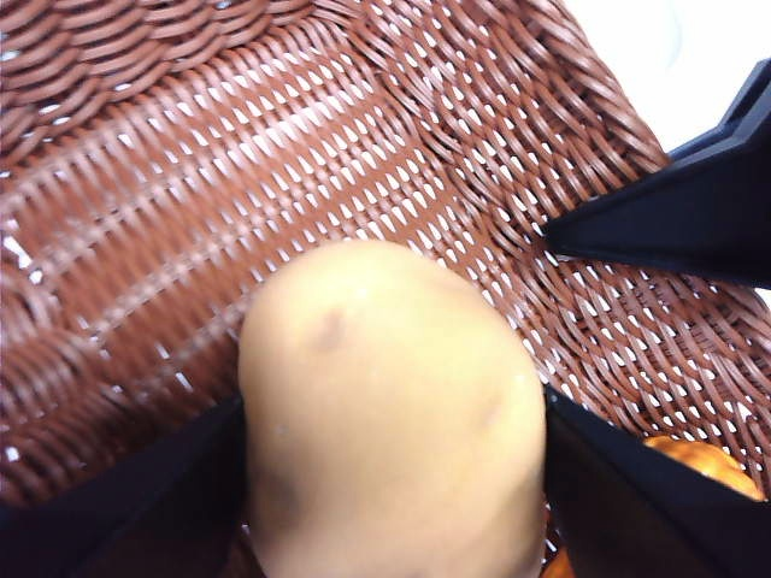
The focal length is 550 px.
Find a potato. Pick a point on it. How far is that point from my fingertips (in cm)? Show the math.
Where the fingertips would meet: pixel (394, 400), depth ≈ 13.3 cm
Potato: pixel (392, 391), depth ≈ 9.2 cm
Ahead = object depth - fingertip depth = 9.2 - 13.3 = -4.1 cm
Right of the fingertips ≈ 0.0 cm
Down from the fingertips ≈ -1.0 cm
Straight-line distance = sqrt(ahead^2 + right^2 + down^2) = sqrt((-4.1)^2 + 0.0^2 + (-1.0)^2) = 4.2 cm
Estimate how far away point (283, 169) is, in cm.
17.2
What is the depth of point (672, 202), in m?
0.142
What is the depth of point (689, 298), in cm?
17.7
